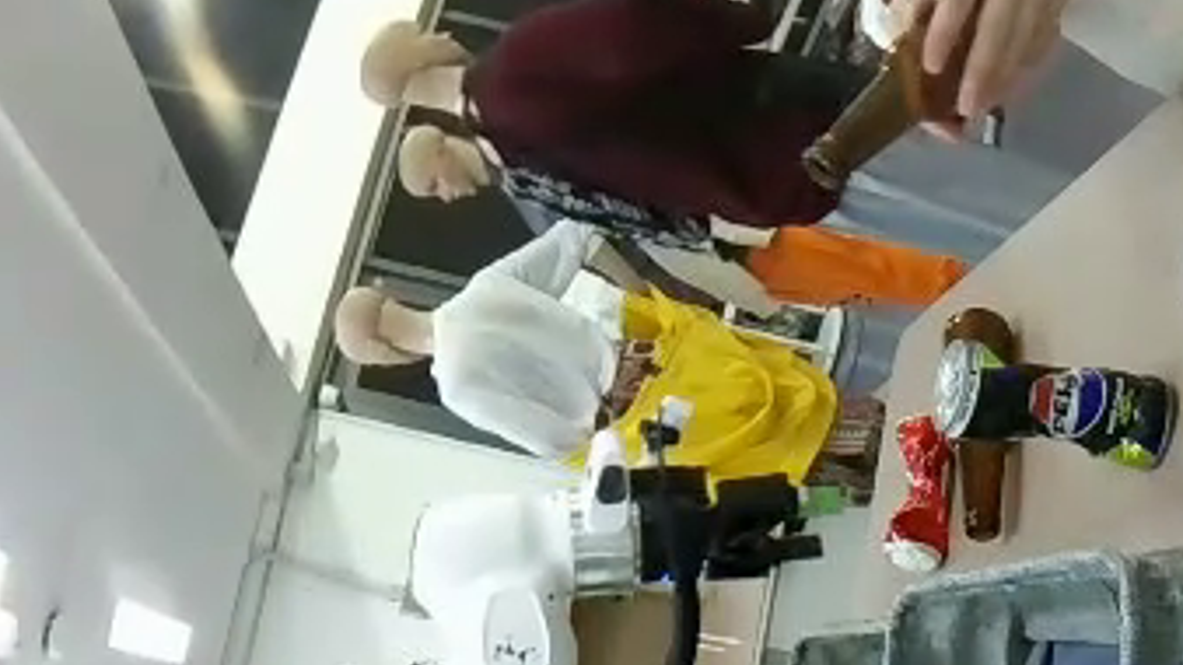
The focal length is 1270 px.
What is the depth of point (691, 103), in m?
2.071
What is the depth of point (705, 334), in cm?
265.9
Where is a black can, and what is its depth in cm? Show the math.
Location: (1107, 411)
Edges: (940, 387), (1175, 425)
Span in the image = √((1175 − 940)² + (425 − 387)²) = 238 px
Actual span ≈ 13.7 cm
Depth = focal length × actual span ÷ span in the image = 1270 × 13.7 ÷ 238 = 73.1 cm
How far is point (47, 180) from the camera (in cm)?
274.9
